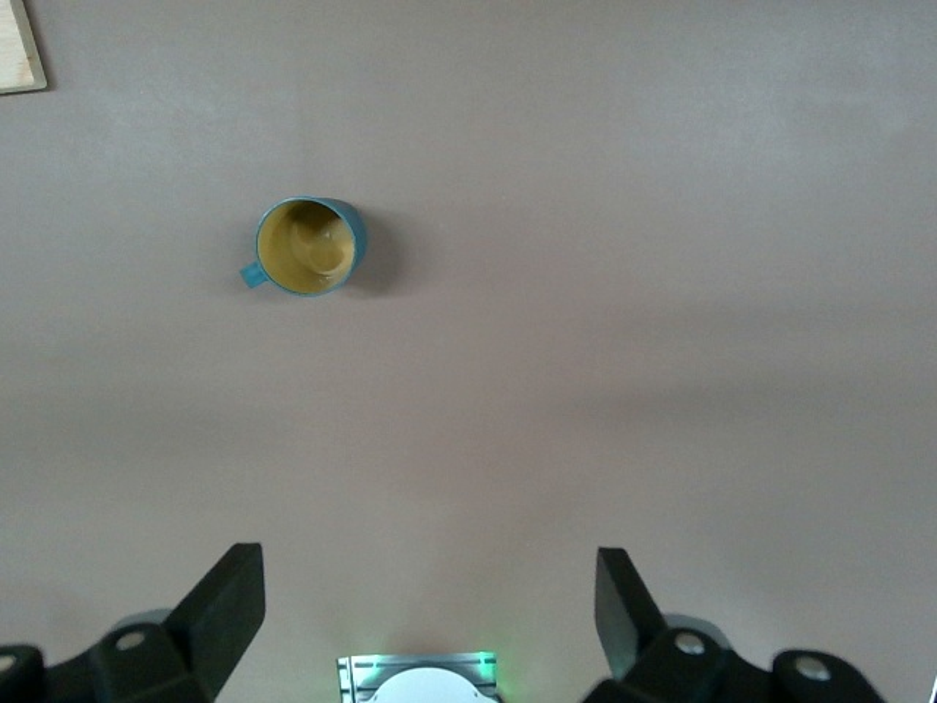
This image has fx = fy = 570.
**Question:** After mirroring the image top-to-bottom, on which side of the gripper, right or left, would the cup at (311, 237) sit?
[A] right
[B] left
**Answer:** B

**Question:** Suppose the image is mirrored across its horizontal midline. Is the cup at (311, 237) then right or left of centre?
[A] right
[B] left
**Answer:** B

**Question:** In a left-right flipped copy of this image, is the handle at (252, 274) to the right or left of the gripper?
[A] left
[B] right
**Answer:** B

